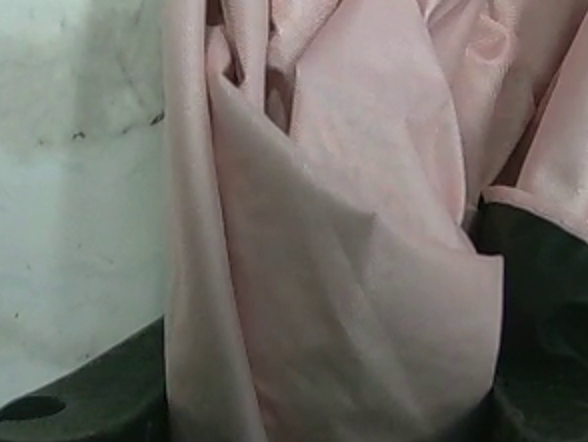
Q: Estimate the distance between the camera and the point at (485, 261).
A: 8.2 centimeters
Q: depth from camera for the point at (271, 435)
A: 8.2 centimeters
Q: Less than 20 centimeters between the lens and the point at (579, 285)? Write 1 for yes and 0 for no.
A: 1
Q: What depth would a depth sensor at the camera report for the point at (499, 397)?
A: 7.7 centimeters
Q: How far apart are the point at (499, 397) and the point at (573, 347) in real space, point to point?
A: 1.7 centimeters
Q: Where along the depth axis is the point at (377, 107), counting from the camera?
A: 8.7 centimeters
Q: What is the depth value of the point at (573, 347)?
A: 9.0 centimeters
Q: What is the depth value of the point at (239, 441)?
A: 7.9 centimeters
